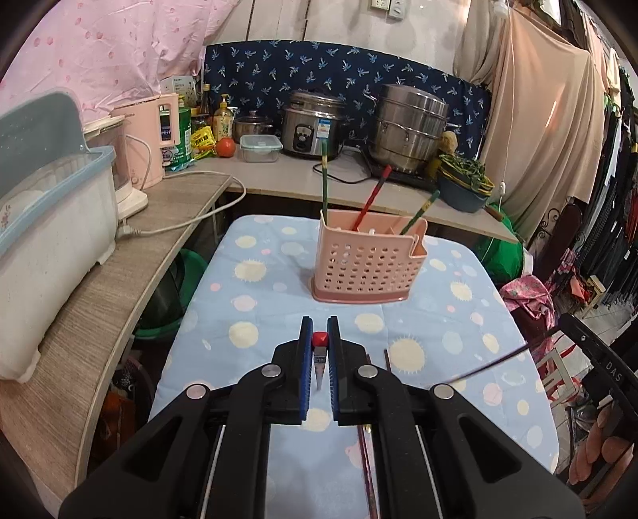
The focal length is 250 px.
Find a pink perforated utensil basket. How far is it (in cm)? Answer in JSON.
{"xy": [362, 267], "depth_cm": 37.9}
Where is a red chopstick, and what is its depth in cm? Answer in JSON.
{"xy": [388, 170], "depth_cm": 36.0}
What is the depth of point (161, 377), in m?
0.263
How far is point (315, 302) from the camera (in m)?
0.419
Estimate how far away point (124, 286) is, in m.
0.286
